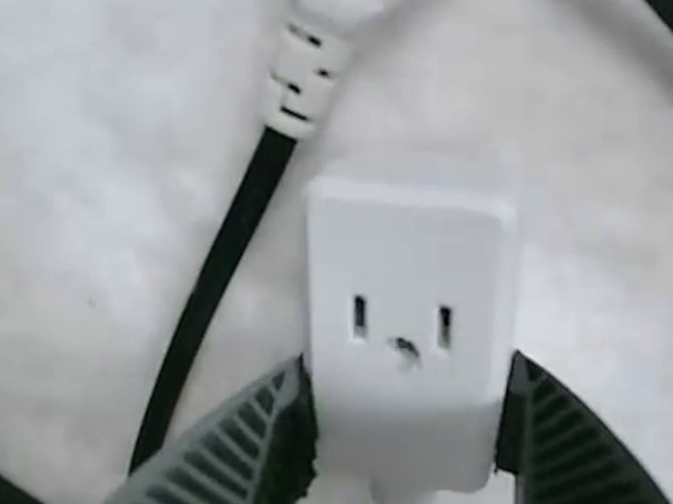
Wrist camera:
Query: Find the distance between point (x=399, y=201) and the camera.
Result: 9.6 centimeters
Query: Depth reading at point (x=654, y=324)?
Result: 12.4 centimeters
Query: which is nearer, point (x=514, y=264) or point (x=4, y=383)
Result: Point (x=514, y=264)
Query: Need the closer of point (x=136, y=443) and point (x=375, y=480) to the camera.
Result: Point (x=375, y=480)
Query: Could you work out the distance between point (x=136, y=443) and point (x=375, y=480)?
Result: 4.7 centimeters
Query: Roughly how far is point (x=548, y=446) from point (x=654, y=324) in the actual scene?
Result: 3.8 centimeters
